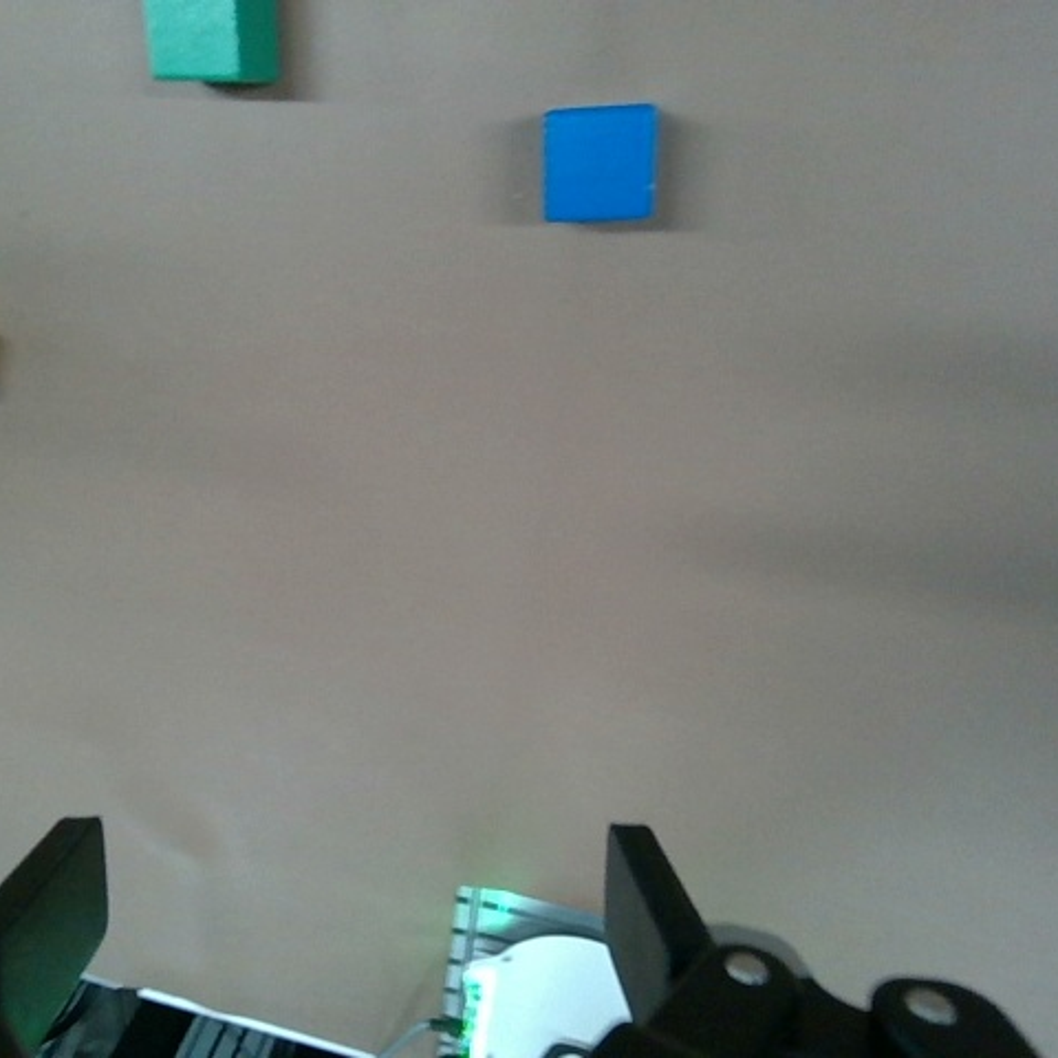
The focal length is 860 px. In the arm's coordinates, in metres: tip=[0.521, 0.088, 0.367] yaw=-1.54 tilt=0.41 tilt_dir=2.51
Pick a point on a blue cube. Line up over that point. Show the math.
Blue cube: at (600, 148)
Spot straight below the gripper: (563, 369)
Offset right in the image ~ 0.016 m
Offset up in the image ~ 0.118 m
Image right, in the arm's axes = (cos(yaw), sin(yaw)) = (cos(-1.54), sin(-1.54)) = (0.031, -1.000)
Image up, in the arm's axes = (-sin(yaw), cos(yaw)) = (1.000, 0.031)
Move = offset right * image right + offset up * image up = 0.016 * (0.031, -1.000) + 0.118 * (1.000, 0.031) = (0.118, -0.012) m
New position = tip + move = (0.521, 0.088) + (0.118, -0.012) = (0.639, 0.076) m
Distance to move = sqrt(0.118**2 + (-0.012)**2) = 0.119 m
Lined up to begin with (within 0.02 m)? 0.119 >= 0.02, so no
